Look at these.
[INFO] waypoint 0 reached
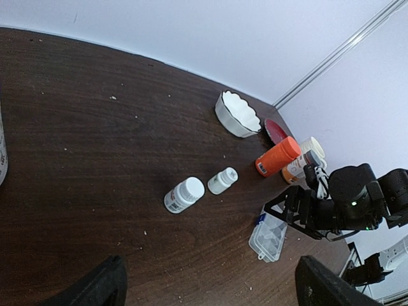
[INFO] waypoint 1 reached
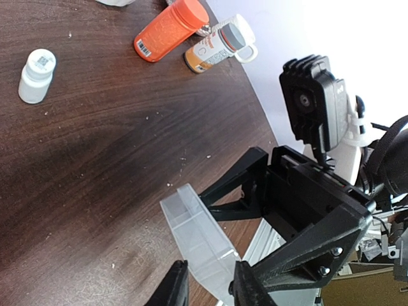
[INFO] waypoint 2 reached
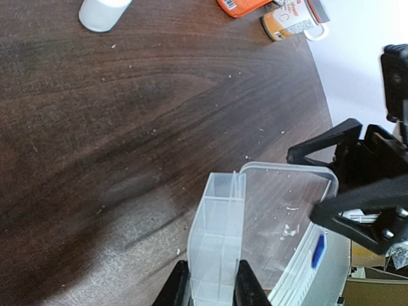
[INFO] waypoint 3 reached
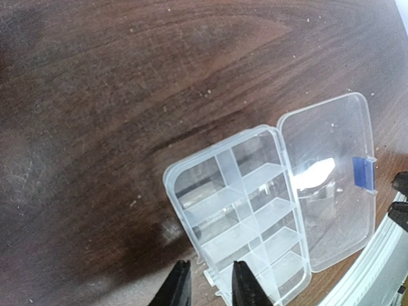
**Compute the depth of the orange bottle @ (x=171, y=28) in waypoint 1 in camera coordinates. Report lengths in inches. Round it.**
about 10 inches

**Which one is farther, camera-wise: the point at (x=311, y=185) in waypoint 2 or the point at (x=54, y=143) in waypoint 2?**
the point at (x=311, y=185) in waypoint 2

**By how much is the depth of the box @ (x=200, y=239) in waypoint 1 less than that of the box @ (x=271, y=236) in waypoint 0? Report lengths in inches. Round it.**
11 inches

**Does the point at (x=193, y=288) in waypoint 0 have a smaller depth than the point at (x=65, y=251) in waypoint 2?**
no

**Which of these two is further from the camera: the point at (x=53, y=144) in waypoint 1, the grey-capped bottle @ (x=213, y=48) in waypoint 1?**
the grey-capped bottle @ (x=213, y=48) in waypoint 1

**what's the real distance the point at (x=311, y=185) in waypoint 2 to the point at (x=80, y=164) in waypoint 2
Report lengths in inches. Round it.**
about 6 inches

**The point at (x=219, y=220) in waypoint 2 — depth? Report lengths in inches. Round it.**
about 3 inches

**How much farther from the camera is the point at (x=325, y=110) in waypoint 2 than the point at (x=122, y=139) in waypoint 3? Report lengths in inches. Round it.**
17 inches

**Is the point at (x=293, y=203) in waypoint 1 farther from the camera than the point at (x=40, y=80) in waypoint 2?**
yes

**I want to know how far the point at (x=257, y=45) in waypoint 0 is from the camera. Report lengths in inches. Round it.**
about 24 inches

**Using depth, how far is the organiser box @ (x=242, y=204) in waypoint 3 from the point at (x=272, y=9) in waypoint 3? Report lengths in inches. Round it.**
about 5 inches

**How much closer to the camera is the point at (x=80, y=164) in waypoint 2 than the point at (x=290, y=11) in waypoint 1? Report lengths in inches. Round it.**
16 inches

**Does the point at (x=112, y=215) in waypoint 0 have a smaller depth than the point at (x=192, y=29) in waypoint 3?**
no

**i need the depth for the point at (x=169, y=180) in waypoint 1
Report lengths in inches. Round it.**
about 11 inches

